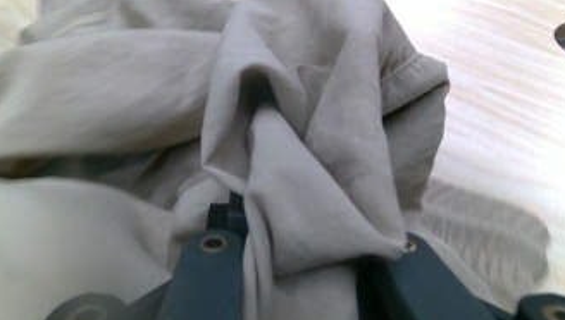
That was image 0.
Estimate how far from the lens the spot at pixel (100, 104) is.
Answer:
The depth is 183 millimeters.
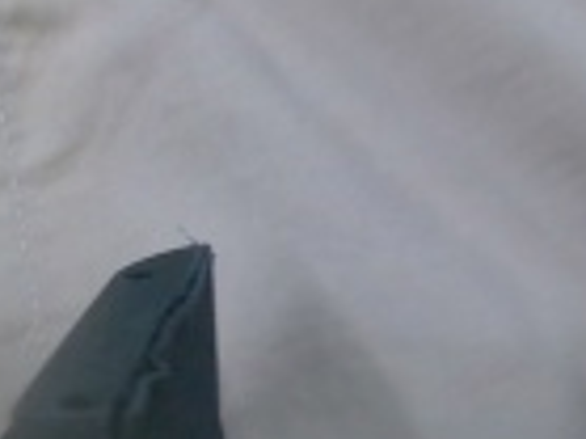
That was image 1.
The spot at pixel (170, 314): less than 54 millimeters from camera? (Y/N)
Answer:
N
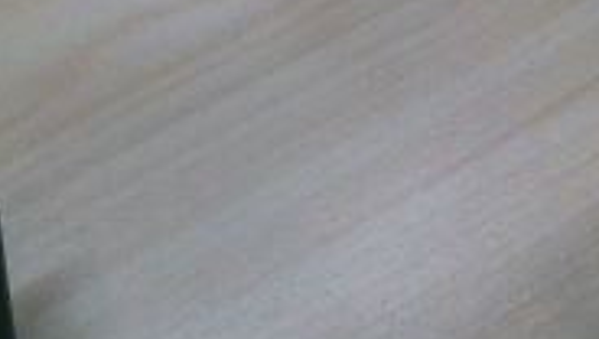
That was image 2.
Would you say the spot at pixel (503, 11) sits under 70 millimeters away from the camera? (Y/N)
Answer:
N
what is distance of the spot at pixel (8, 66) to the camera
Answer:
126 millimeters, roughly.
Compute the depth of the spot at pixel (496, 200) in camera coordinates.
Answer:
Maybe 117 millimeters.
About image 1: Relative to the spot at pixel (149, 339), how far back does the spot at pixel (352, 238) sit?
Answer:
Close to 61 millimeters.
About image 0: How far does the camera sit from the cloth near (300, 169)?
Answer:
Around 81 millimeters.
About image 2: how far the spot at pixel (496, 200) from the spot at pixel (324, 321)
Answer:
My estimate is 35 millimeters.
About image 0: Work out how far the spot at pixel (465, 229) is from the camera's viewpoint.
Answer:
About 208 millimeters from the camera.
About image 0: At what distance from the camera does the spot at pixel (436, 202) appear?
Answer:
Approximately 218 millimeters.
